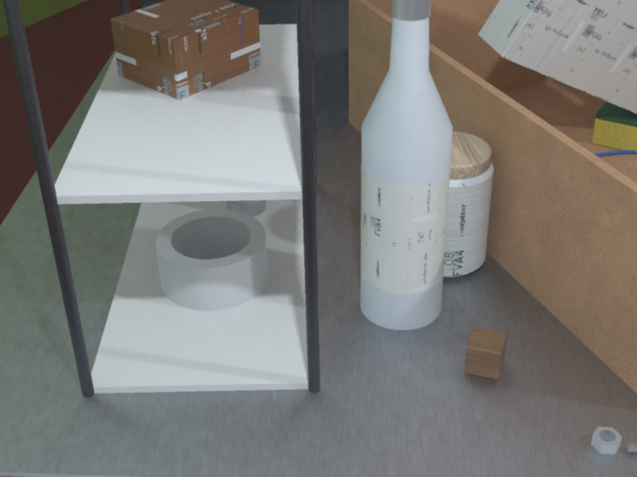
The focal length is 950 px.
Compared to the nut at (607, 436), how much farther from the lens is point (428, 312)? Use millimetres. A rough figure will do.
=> 122 mm
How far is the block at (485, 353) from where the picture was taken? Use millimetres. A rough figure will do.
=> 791 mm
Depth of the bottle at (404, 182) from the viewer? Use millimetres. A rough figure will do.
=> 778 mm
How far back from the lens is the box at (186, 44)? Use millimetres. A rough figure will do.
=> 816 mm
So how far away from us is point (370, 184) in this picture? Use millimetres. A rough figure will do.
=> 798 mm
